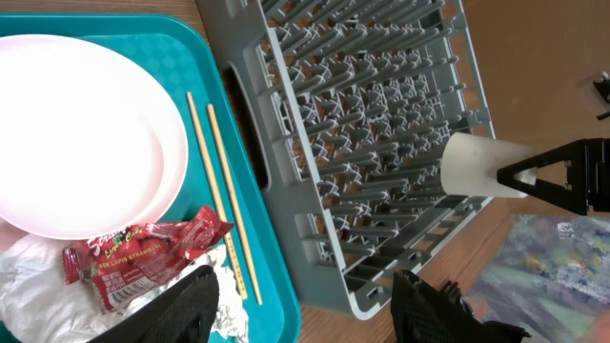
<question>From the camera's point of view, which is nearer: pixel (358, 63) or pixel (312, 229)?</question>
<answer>Pixel (312, 229)</answer>
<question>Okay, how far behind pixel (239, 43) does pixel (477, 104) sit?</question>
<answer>30.9 centimetres</answer>
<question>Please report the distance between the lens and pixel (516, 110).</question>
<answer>79.9 centimetres</answer>
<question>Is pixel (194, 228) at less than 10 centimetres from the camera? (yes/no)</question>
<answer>No</answer>
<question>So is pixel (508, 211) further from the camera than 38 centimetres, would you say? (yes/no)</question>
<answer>Yes</answer>
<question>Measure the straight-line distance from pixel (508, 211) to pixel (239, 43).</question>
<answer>88.4 centimetres</answer>
